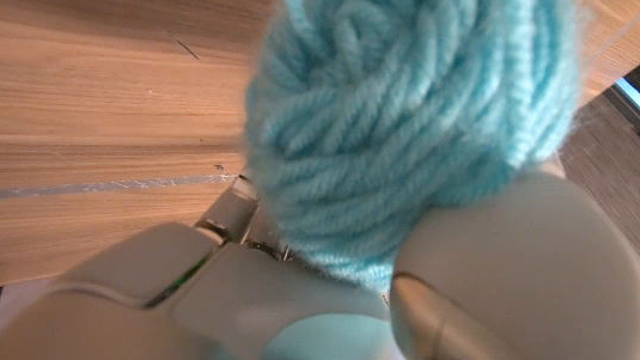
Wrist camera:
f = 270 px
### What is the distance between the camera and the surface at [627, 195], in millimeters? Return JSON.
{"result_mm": 1285}

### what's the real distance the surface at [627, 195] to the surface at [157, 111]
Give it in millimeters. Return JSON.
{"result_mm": 2054}

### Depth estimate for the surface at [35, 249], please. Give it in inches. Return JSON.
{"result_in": 16.5}

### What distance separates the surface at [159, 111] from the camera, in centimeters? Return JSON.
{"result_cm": 30.0}

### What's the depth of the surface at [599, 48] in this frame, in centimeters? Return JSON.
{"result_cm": 45.3}

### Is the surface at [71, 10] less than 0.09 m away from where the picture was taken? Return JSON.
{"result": false}

